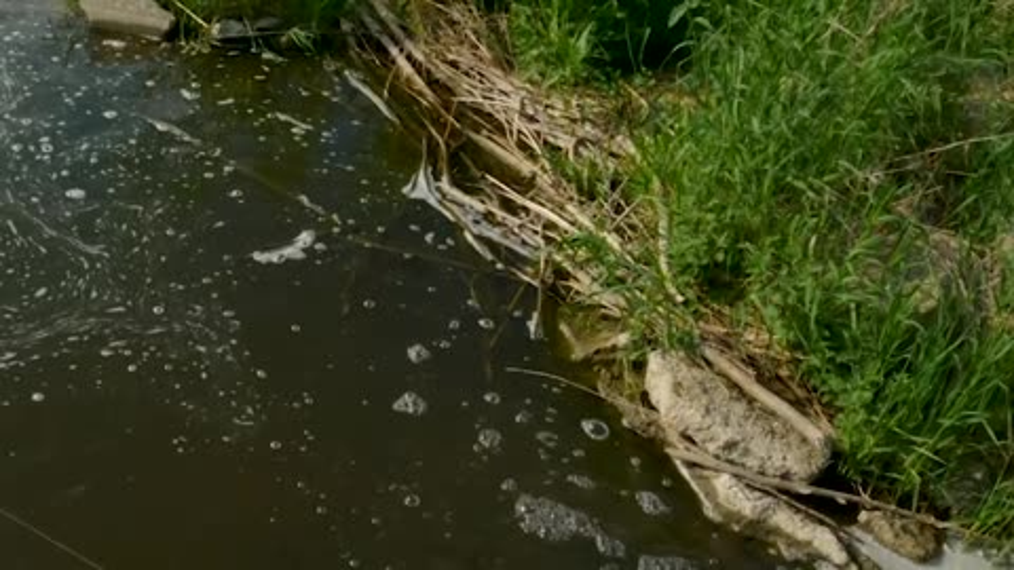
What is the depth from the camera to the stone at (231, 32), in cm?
490.6
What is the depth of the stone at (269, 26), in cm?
497.9
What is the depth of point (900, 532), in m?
3.369
